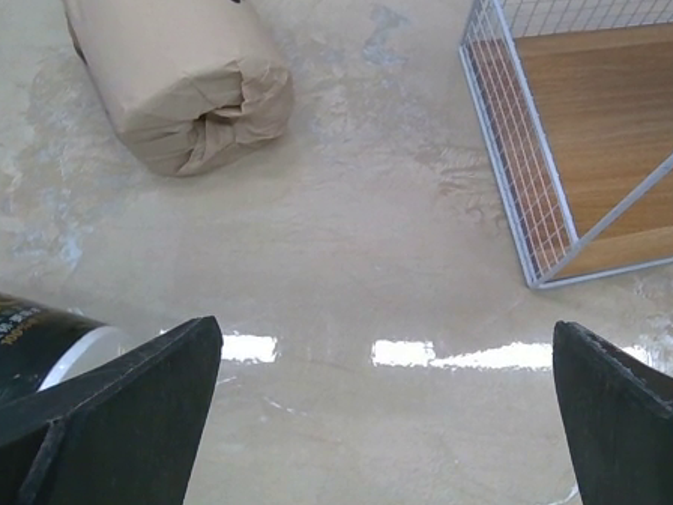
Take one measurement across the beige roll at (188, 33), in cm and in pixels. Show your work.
Physical span: about 9.7 cm
Endpoints: (95, 83), (248, 2)
Span in the image = sqrt((248 - 95)^2 + (83 - 2)^2) = 173 px
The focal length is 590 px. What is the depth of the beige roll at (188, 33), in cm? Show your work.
Distance = focal length * physical span / span in the image = 590 * 9.7 / 173 = 33.1 cm
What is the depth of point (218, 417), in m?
0.34
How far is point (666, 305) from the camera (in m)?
0.40
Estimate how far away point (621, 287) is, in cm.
40.1
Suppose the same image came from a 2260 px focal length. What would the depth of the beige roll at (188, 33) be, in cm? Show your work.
Distance = focal length * physical span / span in the image = 2260 * 9.7 / 173 = 126.7 cm
